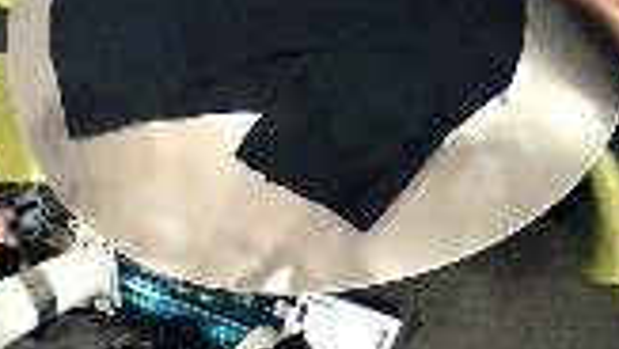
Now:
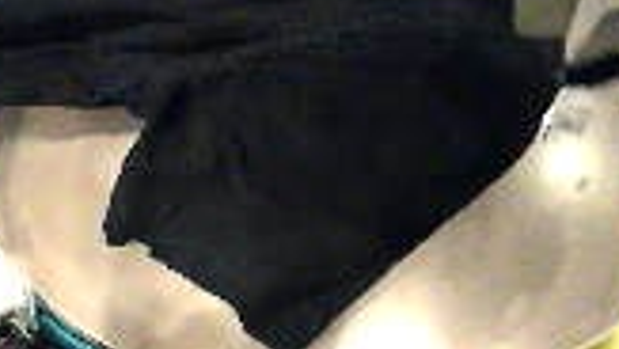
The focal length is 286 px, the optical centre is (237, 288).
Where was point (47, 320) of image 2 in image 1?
[130, 294]
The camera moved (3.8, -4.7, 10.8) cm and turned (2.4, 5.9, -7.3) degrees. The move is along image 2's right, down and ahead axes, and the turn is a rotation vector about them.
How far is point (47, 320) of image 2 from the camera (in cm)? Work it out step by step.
Match in image 1: (130, 294)
Lens distortion: too large to triangulate
Estimated depth ≈ 39.7 cm
